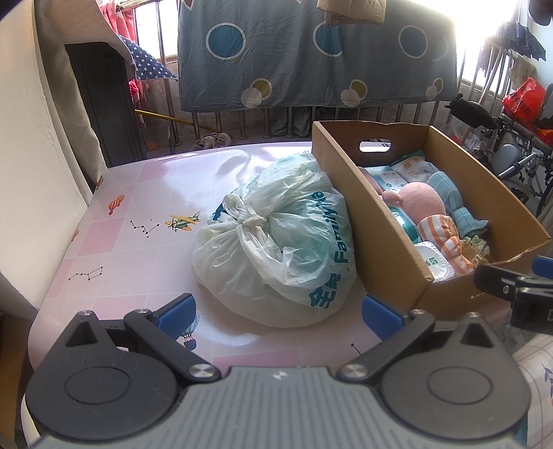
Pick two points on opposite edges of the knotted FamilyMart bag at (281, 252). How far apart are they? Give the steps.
Physical size ≈ 20.4 cm
Opposite edges: (216, 297), (346, 209)
Apparent size = sqrt((346 - 216)^2 + (297 - 209)^2) = 157 px
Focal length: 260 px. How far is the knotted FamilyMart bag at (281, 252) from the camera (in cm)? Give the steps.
Distance from the camera = focal length * physical size / apparent size = 260 * 20.4 / 157 = 33.8 cm
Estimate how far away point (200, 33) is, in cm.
101.2
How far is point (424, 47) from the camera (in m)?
1.060
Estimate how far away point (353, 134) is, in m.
0.491
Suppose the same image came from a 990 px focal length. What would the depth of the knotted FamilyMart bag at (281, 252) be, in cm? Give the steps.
Distance from the camera = focal length * physical size / apparent size = 990 * 20.4 / 157 = 128.6 cm
